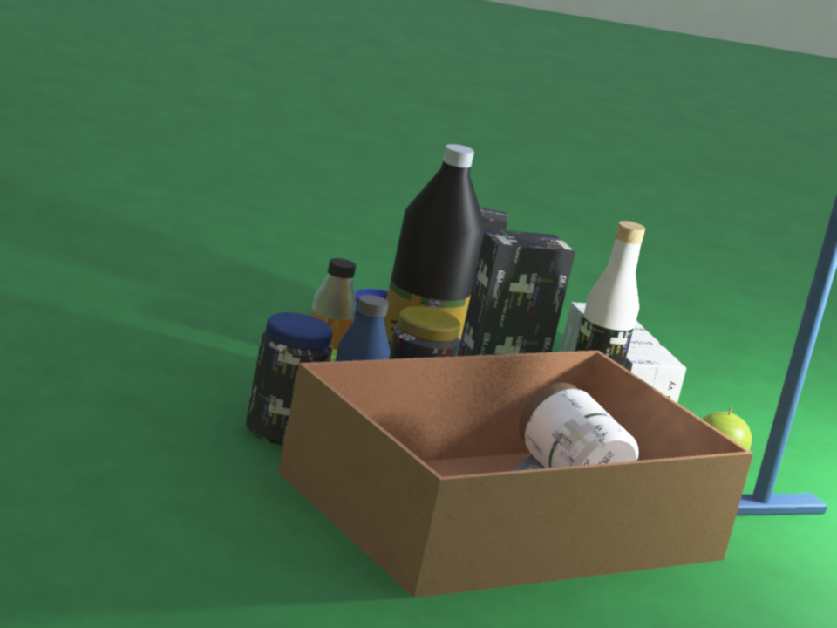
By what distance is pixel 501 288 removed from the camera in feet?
7.797

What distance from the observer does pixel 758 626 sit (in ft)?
6.423

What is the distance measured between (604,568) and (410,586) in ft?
0.728

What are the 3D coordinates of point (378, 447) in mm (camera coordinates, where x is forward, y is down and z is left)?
(1914, 125, 37)

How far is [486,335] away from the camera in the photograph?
7.853ft

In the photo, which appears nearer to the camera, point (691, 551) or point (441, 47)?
point (691, 551)

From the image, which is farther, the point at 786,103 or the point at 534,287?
the point at 786,103

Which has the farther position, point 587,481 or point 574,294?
point 574,294

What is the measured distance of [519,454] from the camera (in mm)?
2229

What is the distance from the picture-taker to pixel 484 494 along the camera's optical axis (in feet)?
6.128

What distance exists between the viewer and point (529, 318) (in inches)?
94.66

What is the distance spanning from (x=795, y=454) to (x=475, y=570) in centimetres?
64.1

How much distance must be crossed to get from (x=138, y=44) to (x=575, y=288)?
3.859 ft

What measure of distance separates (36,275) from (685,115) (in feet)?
6.137

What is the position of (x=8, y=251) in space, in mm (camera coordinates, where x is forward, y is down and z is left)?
(2517, -76, 503)

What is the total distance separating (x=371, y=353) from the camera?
6.834ft

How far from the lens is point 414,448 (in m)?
2.148

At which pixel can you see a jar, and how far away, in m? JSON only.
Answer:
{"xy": [282, 370], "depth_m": 2.101}
